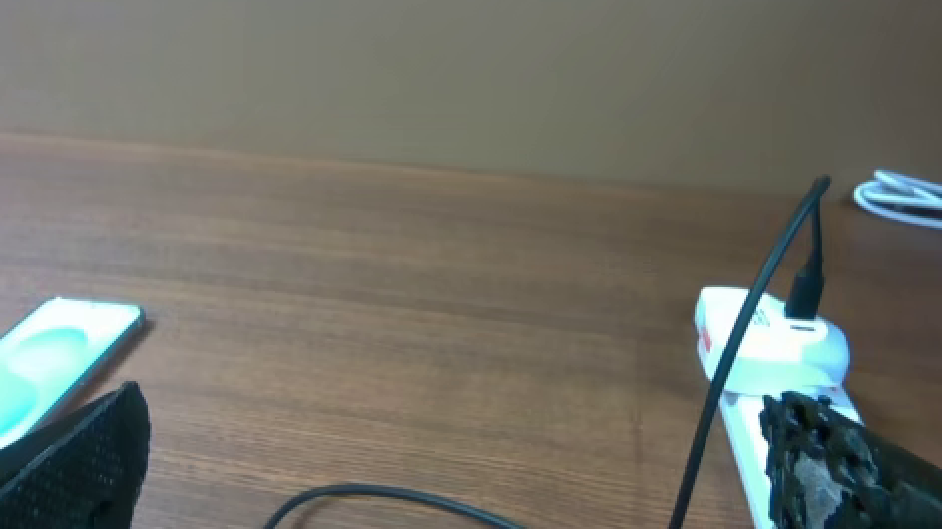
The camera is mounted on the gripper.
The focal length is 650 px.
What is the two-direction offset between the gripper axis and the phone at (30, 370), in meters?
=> It's 0.237m left and 0.165m down in the gripper's frame.
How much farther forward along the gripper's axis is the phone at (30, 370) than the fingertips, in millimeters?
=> 204mm from the fingertips.
